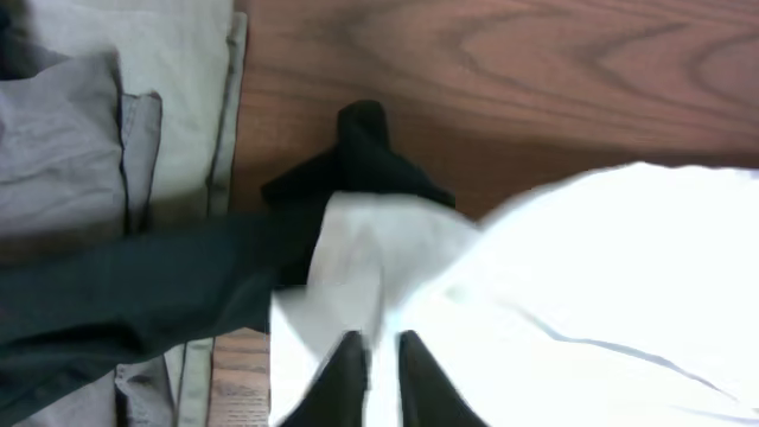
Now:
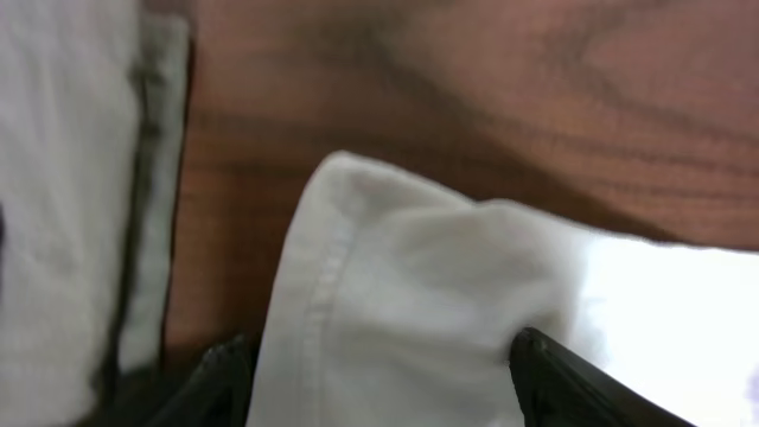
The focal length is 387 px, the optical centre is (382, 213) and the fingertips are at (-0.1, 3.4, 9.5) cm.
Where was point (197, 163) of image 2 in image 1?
[249, 89]
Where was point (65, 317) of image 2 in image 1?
[195, 148]
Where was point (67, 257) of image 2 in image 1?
[194, 124]
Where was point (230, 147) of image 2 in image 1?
[267, 82]
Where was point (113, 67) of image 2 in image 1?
[219, 35]
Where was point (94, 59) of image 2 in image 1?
[210, 31]
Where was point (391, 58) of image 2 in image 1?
[354, 41]
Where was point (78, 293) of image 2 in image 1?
[200, 138]
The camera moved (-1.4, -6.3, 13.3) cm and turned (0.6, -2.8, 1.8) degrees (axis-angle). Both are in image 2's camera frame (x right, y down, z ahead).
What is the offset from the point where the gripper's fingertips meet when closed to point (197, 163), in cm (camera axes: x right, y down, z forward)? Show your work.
In image 1: (249, 89)
Lens distortion: small
Without the rotation = (249, 89) rotated by (-0.6, 2.8, -1.8) degrees = (267, 99)
Disparity in x = 267 - 197 = 70 px
Pixels from centre = 267 - 382 = -115 px
Depth = (focal length · move right - pixels from centre · move ahead) / disparity = (387 · (-1.4) - (-115) · 13.3) / 70 = (-541.8 - (-1529.5)) / 70 = 987.7 / 70 = 14.1 cm
Right of the camera = (x - centre x) · depth / focal length = (197 - 382) · 14.1 / 387 = -6.7 cm
Down from the camera = (y - centre y) · depth / focal length = (163 - 213) · 14.1 / 387 = -1.8 cm
Offset = (right, down, depth) - fingertips = (-6.7, -1.8, 14.1) - (-0.1, 3.4, 9.5) = (-6.6, -5.2, 4.6) cm
If I closed now, would that point be between the fingertips? no
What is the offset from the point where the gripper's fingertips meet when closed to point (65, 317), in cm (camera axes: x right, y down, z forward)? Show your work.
In image 1: (195, 148)
Lens distortion: small
Without the rotation = (195, 148) rotated by (-0.6, 2.8, -1.8) degrees = (216, 159)
Disparity in y = 159 - 317 = -158 px
Pixels from centre = 159 - 213 = -54 px
Depth = (focal length · move down - pixels from centre · move ahead) / disparity = (387 · (-6.3) - (-54) · 13.3) / (-158) = (-2438.1 - (-718.2)) / (-158) = -1719.9 / (-158) = 10.9 cm
Right of the camera ≈ -9.1 cm
Down from the camera ≈ 3.0 cm
Offset = (right, down, depth) - fingertips = (-9.1, 3.0, 10.9) - (-0.1, 3.4, 9.5) = (-9.0, -0.4, 1.4) cm
If I closed now, would that point be between the fingertips? no
